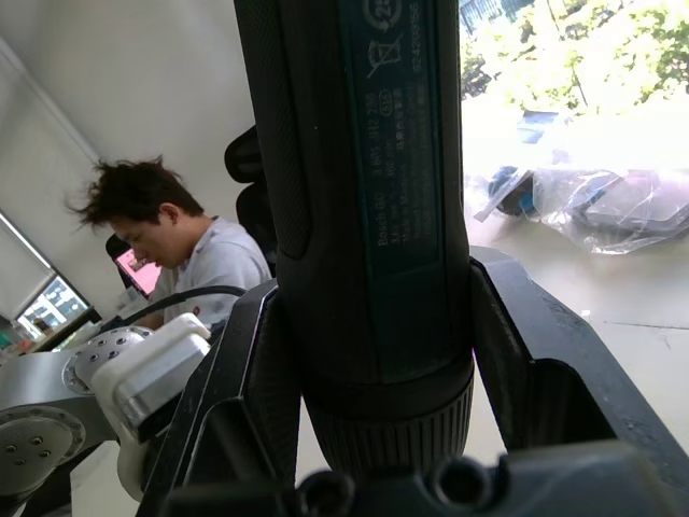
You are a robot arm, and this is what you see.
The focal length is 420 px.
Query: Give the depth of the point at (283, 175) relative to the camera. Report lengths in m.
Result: about 0.066 m
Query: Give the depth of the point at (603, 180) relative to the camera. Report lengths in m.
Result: about 0.368 m
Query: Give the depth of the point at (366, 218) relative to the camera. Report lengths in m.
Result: about 0.064 m
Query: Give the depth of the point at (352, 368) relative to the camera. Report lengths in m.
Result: about 0.077 m
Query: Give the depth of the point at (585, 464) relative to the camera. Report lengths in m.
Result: about 0.045 m
